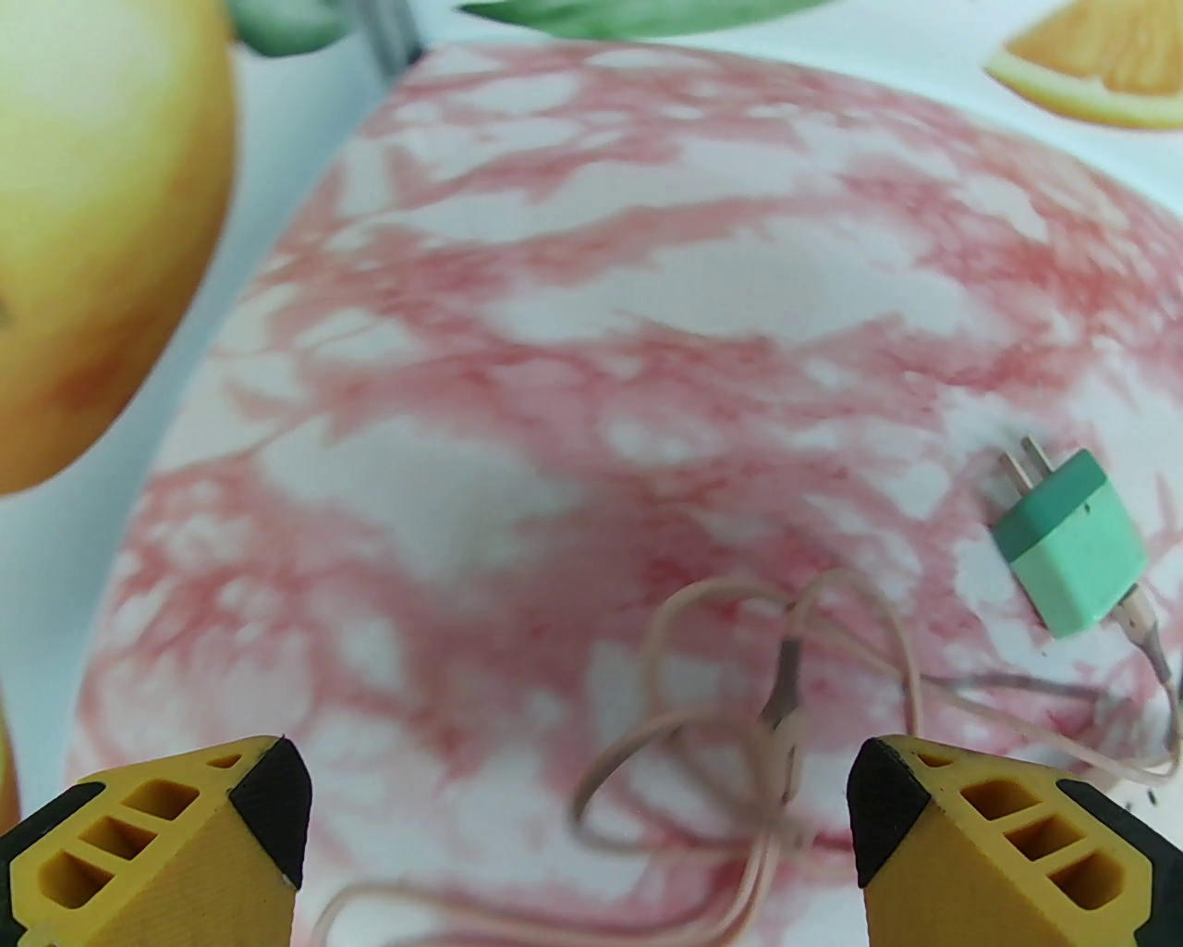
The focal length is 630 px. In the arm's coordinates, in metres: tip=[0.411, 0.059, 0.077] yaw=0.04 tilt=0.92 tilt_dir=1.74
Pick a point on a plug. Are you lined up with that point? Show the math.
Plug: pixel (1069, 540)
Where the gripper would land if lowered straight down: (586, 759)
Offset right in the image ≈ 0.141 m
Offset up in the image ≈ 0.040 m
Image right, in the arm's axes = (cos(yaw), sin(yaw)) = (cos(0.04), sin(0.04)) = (0.999, 0.040)
Image up, in the arm's axes = (-sin(yaw), cos(yaw)) = (-0.040, 0.999)
Move = offset right · image right + offset up · image up = 0.141 · (0.999, 0.040) + 0.040 · (-0.040, 0.999) = (0.139, 0.046) m
Goal = tip + move = (0.411, 0.059) + (0.139, 0.046) = (0.550, 0.105) m
Distance to move = √(0.139² + 0.046²) = 0.146 m
Lined up (within 0.02 m)? 0.146 ≥ 0.02, so no
